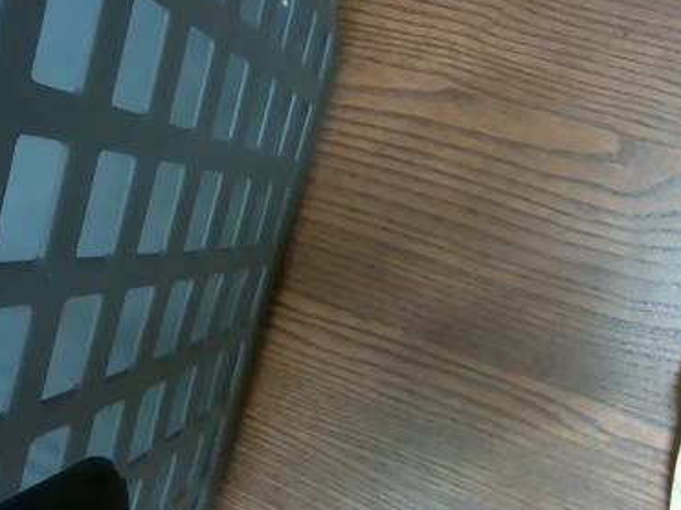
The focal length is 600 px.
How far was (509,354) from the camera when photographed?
27.8cm

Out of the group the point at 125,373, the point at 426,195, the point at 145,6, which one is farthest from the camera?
the point at 426,195

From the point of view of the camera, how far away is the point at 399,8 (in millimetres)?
295

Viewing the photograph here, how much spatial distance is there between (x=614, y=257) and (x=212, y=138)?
18.3 centimetres

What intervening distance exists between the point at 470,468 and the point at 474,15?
0.221m

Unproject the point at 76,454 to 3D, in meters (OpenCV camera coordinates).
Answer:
(-0.069, 0.053, 0.168)

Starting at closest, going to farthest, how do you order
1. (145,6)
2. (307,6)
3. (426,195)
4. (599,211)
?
(145,6)
(307,6)
(599,211)
(426,195)

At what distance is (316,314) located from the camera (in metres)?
0.311

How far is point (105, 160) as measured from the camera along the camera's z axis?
5.68 inches

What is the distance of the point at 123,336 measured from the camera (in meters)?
0.175

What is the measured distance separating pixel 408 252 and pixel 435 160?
0.047 metres

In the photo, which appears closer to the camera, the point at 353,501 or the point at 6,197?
the point at 6,197

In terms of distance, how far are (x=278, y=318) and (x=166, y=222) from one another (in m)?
0.147

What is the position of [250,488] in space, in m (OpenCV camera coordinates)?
(-0.047, 0.126, 0.326)

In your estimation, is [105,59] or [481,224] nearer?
[105,59]

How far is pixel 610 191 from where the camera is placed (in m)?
0.262

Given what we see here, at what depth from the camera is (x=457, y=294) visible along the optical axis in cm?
28.6

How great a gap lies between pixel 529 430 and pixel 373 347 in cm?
8.7

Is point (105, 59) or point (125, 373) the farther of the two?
point (125, 373)

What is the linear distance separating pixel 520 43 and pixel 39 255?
227 millimetres

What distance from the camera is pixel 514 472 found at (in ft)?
0.913

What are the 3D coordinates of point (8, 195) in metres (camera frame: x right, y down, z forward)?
(-0.060, -0.011, 0.120)

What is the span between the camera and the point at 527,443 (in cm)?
27.6
